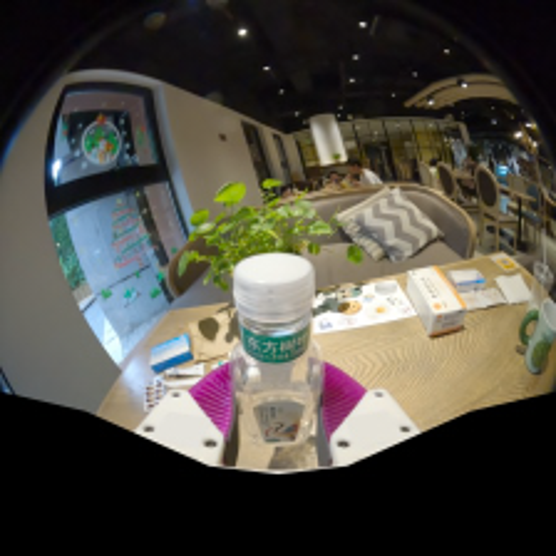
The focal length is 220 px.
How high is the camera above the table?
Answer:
278 mm
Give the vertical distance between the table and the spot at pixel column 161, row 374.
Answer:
0 mm
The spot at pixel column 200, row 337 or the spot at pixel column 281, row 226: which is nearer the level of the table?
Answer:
the spot at pixel column 200, row 337
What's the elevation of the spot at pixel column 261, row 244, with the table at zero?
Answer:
174 mm
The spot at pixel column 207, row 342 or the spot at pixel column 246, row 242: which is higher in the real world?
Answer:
the spot at pixel column 246, row 242
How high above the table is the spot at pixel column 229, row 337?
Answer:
16 mm
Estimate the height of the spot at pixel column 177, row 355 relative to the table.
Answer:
29 mm
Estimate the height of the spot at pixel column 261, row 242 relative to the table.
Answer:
177 mm
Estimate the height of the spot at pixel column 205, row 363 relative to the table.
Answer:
0 mm
